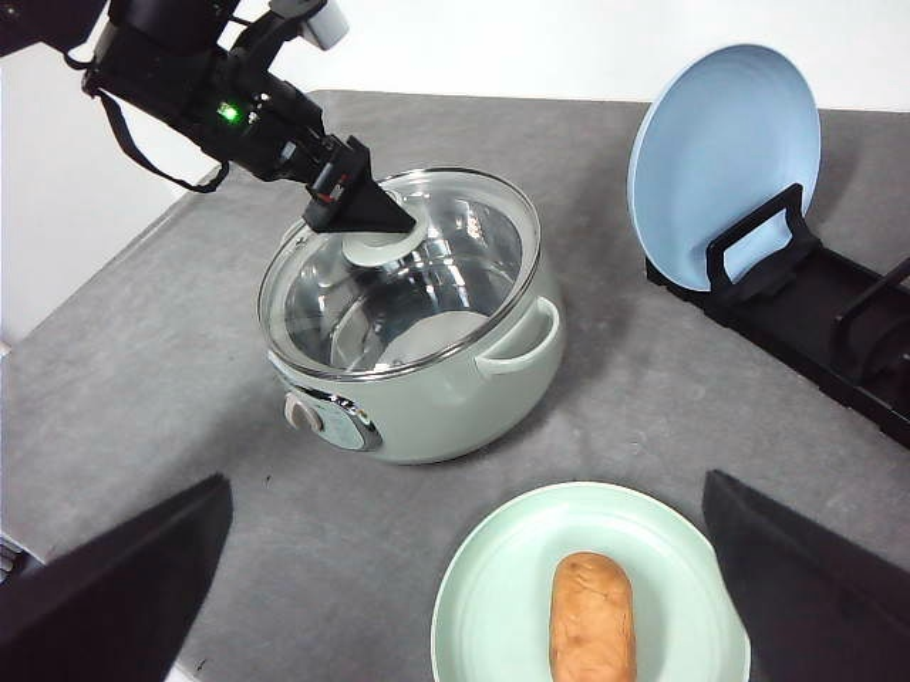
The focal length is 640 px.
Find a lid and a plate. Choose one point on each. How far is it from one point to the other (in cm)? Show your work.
Lid: pixel (356, 306), depth ≈ 59.9 cm
Plate: pixel (731, 134), depth ≈ 55.0 cm
Offset in the image plane ≈ 35.9 cm
Depth offset = 59.9 - 55.0 = 4.9 cm
Straight-line distance = √(offset in the image plane² + depth offset²) = √(35.9² + 4.9²) = 36.2 cm
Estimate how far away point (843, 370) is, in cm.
48.1
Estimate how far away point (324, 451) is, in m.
0.589
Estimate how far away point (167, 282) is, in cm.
83.9
